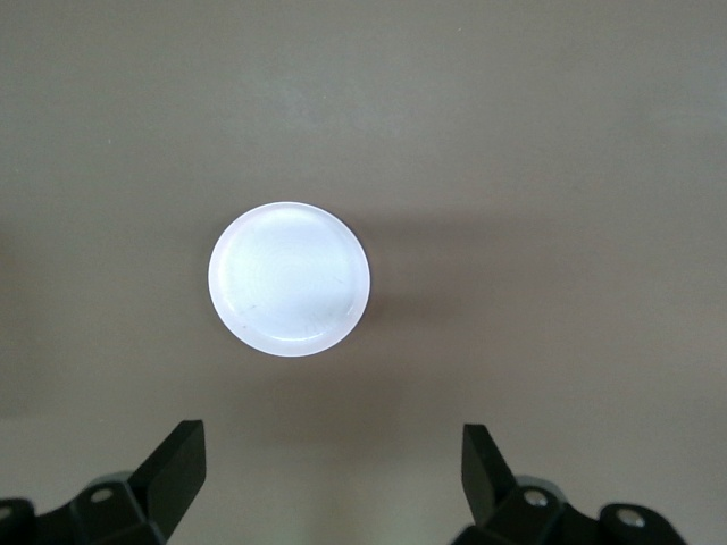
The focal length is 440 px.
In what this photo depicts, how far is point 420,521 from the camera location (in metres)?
0.61

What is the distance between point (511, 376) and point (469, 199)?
23.5 cm

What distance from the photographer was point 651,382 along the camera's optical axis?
571 mm

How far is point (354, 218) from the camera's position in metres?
0.51

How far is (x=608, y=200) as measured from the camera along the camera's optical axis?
51.5 cm

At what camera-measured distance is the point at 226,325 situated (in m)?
0.52

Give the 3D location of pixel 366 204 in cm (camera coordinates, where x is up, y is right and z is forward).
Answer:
(8.0, 0.0, 50.7)

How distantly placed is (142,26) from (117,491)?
0.50 meters

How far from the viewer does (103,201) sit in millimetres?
495

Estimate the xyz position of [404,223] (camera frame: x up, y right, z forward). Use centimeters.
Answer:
(6.0, 4.5, 51.3)

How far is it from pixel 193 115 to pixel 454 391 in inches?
17.79

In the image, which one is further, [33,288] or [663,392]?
[663,392]

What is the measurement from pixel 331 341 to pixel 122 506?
1.401 feet

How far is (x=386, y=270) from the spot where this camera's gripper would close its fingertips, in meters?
0.37

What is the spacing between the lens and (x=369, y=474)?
0.59m

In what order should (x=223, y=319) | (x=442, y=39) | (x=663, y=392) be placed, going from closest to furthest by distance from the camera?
(x=442, y=39), (x=223, y=319), (x=663, y=392)

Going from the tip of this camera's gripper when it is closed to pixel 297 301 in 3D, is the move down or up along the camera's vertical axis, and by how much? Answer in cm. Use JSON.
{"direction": "up", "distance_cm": 2.7}

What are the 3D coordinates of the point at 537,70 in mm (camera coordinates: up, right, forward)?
(223, 188, 478)

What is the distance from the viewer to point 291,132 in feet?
1.59

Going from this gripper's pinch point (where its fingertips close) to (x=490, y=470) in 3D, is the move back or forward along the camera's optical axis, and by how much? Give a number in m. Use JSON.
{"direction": "back", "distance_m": 0.047}

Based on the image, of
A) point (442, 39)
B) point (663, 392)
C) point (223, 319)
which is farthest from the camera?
point (663, 392)

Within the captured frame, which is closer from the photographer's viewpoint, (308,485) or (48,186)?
(48,186)

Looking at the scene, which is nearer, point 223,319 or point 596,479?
point 223,319

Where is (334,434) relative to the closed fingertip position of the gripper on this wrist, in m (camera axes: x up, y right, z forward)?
(-0.150, -0.031, 0.411)

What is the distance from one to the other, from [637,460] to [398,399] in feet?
1.14

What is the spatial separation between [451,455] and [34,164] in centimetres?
61.4

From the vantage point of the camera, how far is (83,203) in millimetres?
494
